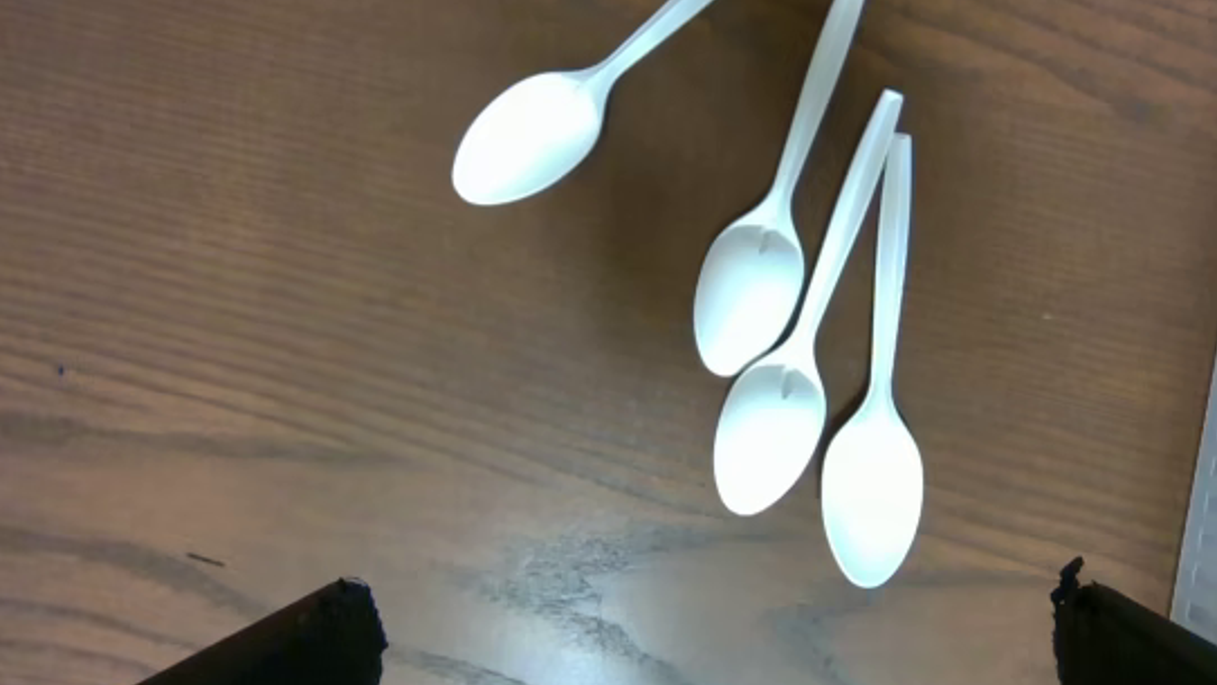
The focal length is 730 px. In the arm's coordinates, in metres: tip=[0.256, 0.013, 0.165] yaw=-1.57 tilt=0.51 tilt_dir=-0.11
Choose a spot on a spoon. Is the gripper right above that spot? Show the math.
Spoon: at (773, 416)
Spot straight below the gripper: (677, 477)
Gap right in the image ≈ 0.035 m
Gap up in the image ≈ 0.024 m
Image right, in the arm's axes = (cos(yaw), sin(yaw)) = (cos(-1.57), sin(-1.57)) = (0.001, -1.000)
Image up, in the arm's axes = (-sin(yaw), cos(yaw)) = (1.000, 0.001)
Move = gap right × image right + gap up × image up = 0.035 × (0.001, -1.000) + 0.024 × (1.000, 0.001) = (0.024, -0.035) m
New position = tip + move = (0.256, 0.013) + (0.024, -0.035) = (0.280, -0.022) m
Distance to move = √(0.024² + (-0.035)²) = 0.042 m
Lined up (within 0.02 m)? 0.042 ≥ 0.02, so no
